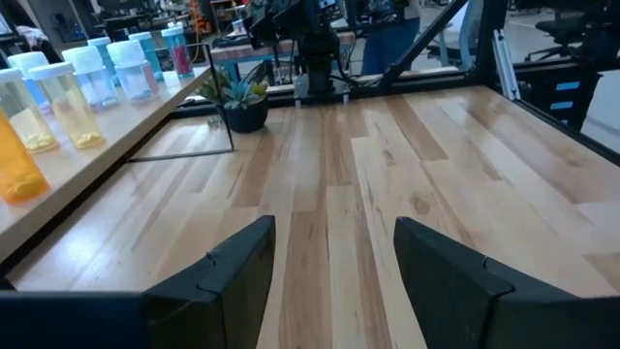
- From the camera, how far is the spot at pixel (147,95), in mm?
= 348
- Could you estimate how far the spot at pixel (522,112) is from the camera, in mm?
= 554
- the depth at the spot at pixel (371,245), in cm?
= 32.6
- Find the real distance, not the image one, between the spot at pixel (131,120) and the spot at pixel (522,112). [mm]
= 608
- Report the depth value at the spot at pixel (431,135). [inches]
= 20.6
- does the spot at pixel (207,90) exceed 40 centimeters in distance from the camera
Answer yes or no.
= Yes.
